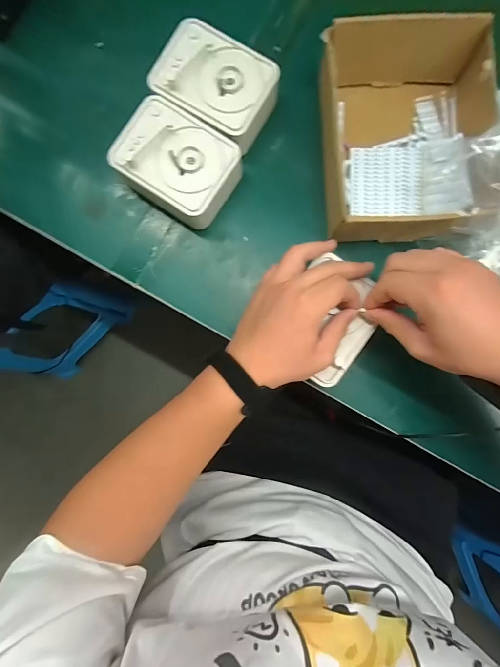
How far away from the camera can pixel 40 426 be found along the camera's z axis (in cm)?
103.5

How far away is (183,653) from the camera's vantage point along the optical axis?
0.219 metres

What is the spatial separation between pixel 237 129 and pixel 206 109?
0.042m

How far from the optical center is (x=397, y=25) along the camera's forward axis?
34.5 cm

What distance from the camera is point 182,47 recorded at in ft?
1.148

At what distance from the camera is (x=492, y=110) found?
338 mm

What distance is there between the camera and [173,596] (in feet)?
1.092

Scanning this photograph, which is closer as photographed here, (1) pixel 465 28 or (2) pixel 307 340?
(2) pixel 307 340

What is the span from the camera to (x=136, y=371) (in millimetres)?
1254

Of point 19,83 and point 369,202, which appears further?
point 19,83

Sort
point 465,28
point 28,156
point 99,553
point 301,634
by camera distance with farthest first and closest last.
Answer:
point 28,156, point 465,28, point 99,553, point 301,634

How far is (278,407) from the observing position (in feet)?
1.633

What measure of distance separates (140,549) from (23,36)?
0.645m

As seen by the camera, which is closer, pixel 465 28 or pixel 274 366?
pixel 274 366

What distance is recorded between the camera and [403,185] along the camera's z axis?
14.90 inches

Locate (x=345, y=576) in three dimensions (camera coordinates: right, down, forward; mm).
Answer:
(95, 240, 309)

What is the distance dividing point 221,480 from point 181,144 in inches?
17.34

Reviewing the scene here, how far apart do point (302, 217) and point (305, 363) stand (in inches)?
7.89

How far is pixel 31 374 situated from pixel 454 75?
118.9 centimetres

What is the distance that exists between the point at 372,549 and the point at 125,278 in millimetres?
428

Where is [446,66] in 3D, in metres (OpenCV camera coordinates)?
(0.225, -0.306, 0.358)

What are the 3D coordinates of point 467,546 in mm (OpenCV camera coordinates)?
(623, 610, 897)

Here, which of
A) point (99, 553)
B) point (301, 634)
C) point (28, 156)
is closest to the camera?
point (301, 634)
